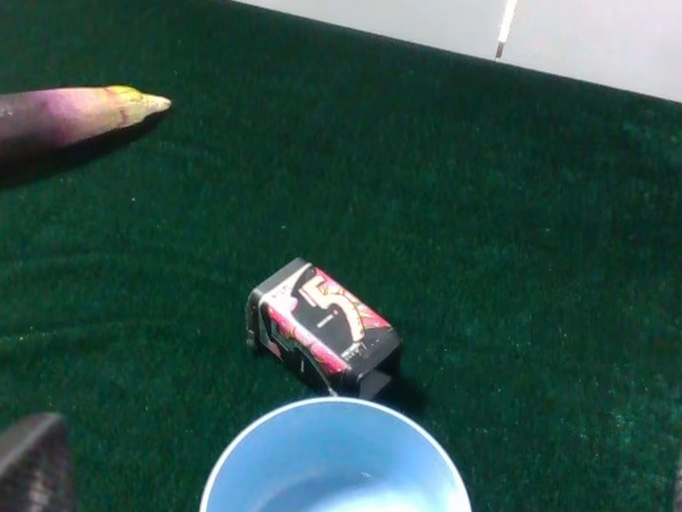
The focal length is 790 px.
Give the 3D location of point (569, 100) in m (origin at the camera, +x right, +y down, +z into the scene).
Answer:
(0.182, -0.123, 0.630)

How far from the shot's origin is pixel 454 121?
60.5 cm

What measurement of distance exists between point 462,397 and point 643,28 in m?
0.344

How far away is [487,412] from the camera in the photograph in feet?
1.420

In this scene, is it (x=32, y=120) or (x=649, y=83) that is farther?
(x=649, y=83)

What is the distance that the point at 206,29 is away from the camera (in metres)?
0.671

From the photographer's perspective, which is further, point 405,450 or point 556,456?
point 556,456

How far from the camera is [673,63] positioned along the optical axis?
619 millimetres

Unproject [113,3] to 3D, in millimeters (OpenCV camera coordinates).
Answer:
(-195, -217, 688)

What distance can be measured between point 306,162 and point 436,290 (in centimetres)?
14.3

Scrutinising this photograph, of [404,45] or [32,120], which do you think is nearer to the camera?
[32,120]

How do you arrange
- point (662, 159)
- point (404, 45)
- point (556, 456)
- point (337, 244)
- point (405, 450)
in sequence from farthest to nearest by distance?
point (404, 45), point (662, 159), point (337, 244), point (556, 456), point (405, 450)

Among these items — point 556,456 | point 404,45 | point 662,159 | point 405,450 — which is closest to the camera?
point 405,450

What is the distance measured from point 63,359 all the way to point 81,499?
3.41 inches

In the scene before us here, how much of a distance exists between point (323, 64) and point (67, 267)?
0.897 ft

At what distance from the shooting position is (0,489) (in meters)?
0.096

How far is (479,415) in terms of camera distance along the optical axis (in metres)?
0.431

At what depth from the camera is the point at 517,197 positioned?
0.551 m

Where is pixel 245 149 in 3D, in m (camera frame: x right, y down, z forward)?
(-0.068, -0.077, 0.570)

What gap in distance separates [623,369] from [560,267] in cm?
8.1

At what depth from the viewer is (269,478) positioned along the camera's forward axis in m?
0.367

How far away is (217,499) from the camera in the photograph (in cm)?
32.7

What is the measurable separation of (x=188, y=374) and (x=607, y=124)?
0.377m
